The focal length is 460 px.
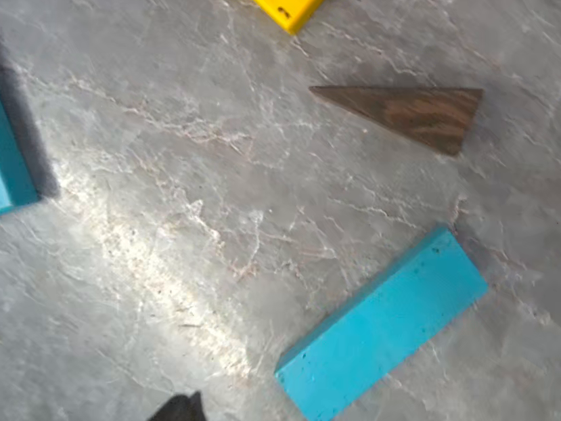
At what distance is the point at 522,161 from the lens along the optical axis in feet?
0.60

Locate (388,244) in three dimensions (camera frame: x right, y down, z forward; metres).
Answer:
(0.048, 0.014, 0.195)

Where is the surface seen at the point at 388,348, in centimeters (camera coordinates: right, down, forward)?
(4.6, 5.3, 18.7)

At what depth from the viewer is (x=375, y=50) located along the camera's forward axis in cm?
18.4

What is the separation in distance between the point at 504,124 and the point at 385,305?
0.09 metres

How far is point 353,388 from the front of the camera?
0.19 meters

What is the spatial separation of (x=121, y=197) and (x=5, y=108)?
56 mm

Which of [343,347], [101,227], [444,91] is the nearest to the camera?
[444,91]

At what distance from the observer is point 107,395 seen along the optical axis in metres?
0.22

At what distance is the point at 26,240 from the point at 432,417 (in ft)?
0.62

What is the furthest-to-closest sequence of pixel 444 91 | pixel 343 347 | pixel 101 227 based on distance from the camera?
pixel 101 227
pixel 343 347
pixel 444 91

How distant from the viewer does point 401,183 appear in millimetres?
191

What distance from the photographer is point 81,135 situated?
8.09 inches

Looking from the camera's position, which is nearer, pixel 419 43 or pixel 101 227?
pixel 419 43

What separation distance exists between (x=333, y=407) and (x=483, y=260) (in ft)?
0.28

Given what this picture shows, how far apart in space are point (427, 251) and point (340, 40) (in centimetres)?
8.9

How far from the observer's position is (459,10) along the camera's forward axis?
0.581 feet

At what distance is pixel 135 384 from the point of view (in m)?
0.22

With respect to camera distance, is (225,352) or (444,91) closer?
(444,91)

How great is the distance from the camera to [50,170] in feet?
0.69

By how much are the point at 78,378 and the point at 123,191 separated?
0.08 m

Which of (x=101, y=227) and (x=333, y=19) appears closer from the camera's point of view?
(x=333, y=19)

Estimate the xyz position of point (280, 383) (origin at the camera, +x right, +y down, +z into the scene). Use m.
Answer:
(0.002, 0.065, 0.196)
